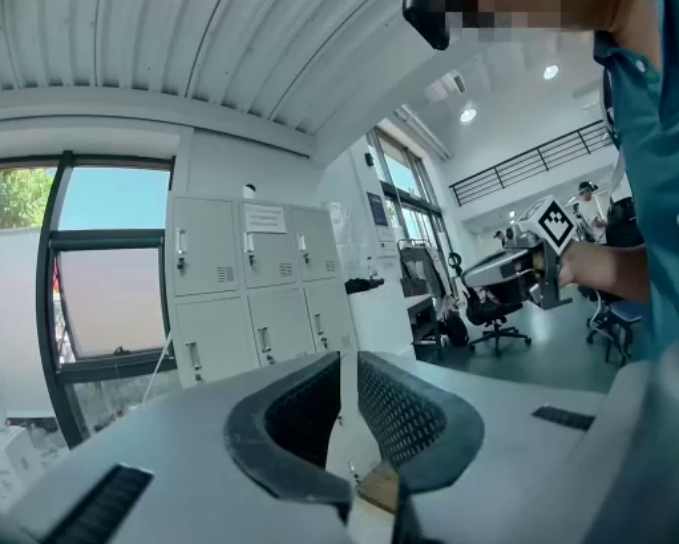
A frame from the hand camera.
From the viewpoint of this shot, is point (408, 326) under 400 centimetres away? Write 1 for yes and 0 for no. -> 1
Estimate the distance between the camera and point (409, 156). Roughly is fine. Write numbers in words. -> Five hundred sixteen centimetres.
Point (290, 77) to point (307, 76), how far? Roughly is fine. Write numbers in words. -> Fourteen centimetres.
